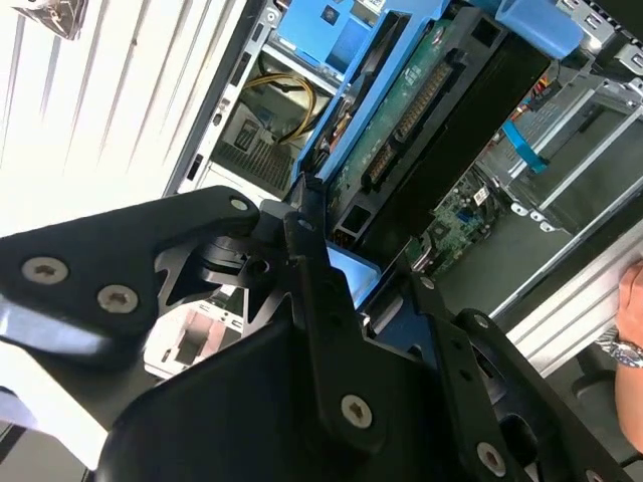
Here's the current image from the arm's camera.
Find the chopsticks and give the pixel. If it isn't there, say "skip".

skip

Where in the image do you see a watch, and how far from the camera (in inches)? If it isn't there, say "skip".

(628, 351), 23.6 in

